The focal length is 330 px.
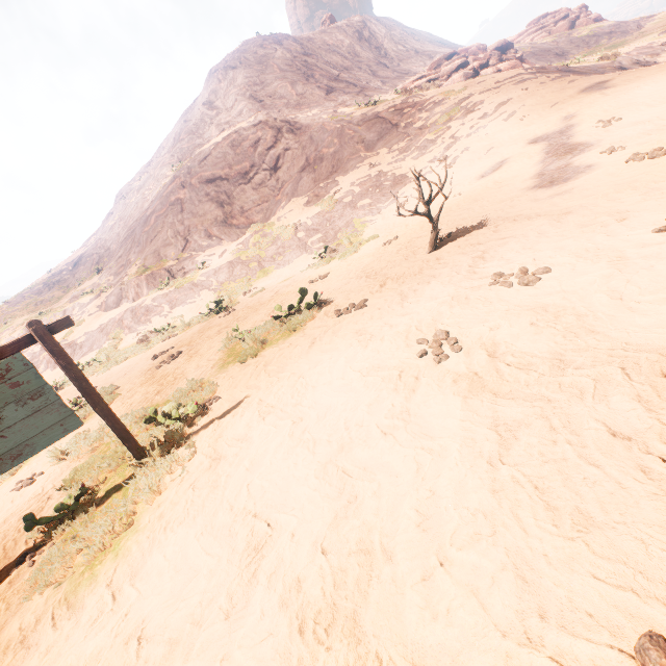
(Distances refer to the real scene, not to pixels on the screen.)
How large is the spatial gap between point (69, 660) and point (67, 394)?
12.8 meters

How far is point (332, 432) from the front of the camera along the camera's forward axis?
3457 millimetres

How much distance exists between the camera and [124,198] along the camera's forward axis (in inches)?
1634

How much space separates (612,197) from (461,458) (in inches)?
260

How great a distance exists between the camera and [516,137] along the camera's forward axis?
13.1m

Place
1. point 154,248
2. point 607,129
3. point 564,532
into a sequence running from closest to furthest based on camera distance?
point 564,532 → point 607,129 → point 154,248

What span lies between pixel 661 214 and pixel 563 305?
2.59 meters

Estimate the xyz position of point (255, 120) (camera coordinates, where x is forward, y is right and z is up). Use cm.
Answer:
(2595, -604, 1659)

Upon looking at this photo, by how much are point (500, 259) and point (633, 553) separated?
5.07m

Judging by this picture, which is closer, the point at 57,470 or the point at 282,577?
the point at 282,577

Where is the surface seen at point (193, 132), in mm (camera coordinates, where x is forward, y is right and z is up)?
(35906, -15092, 21600)

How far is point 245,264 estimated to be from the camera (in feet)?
59.2

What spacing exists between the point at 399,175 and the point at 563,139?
25.0ft

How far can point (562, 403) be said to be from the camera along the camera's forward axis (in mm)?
2572

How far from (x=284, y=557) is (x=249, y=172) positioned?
2685 centimetres

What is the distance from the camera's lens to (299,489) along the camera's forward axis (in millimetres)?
2932

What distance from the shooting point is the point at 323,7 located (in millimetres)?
71750

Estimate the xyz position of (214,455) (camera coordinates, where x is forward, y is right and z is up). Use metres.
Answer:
(4.10, -1.45, -1.50)

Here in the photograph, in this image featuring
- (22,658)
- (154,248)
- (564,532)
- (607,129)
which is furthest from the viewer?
(154,248)

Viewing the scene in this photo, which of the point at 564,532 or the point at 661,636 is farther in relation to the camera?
the point at 564,532

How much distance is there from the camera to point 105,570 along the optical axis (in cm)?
304

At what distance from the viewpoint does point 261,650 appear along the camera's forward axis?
6.29ft

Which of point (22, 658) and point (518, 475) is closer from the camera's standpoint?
point (518, 475)
